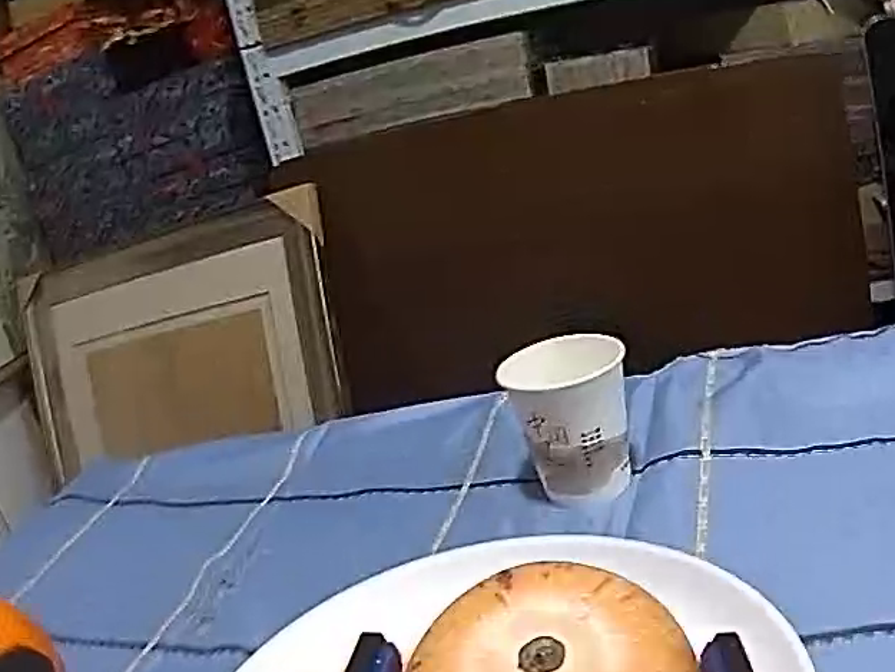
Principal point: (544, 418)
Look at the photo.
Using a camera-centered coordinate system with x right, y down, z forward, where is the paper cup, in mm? 7, -26, 470
